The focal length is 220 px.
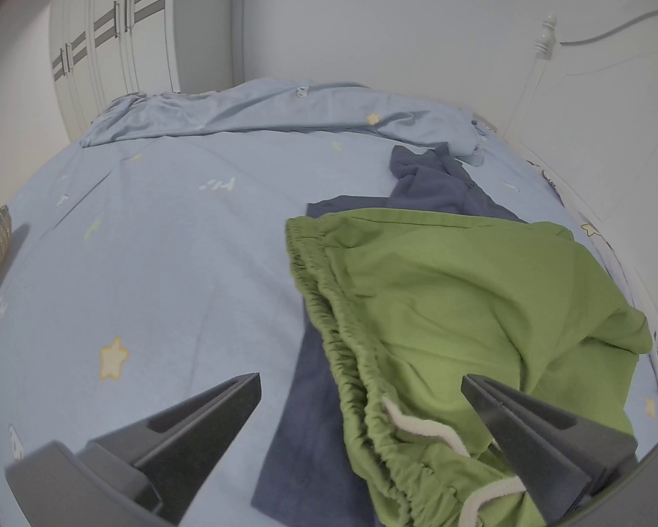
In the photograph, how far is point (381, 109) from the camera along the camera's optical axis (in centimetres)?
43.0

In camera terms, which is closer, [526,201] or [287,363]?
[287,363]

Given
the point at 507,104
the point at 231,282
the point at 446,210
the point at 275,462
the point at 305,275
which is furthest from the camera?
the point at 507,104

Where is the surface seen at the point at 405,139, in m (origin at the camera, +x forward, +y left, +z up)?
(0.423, -0.158, 0.270)

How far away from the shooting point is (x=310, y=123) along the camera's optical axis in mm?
428

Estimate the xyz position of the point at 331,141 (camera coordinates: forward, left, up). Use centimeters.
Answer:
(40.0, -0.1, 23.6)

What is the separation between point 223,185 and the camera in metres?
0.285

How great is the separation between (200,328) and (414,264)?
17.2cm

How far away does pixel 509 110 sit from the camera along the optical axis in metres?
0.609

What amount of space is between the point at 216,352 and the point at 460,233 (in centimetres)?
22.2

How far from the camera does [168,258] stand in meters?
0.200

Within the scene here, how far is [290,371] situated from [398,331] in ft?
0.257

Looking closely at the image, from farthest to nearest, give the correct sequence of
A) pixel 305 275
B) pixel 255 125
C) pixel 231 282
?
1. pixel 255 125
2. pixel 231 282
3. pixel 305 275

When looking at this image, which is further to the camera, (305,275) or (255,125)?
(255,125)

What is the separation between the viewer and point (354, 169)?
328 mm

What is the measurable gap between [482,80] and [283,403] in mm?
1613

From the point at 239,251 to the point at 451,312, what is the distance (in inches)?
7.55

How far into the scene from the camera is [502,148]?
1.673 ft

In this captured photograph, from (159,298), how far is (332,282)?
0.155 metres

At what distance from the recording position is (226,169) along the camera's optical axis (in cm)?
31.4

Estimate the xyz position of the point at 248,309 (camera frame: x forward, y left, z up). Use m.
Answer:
(0.170, 0.064, -0.036)

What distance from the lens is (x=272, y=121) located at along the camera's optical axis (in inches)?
16.77
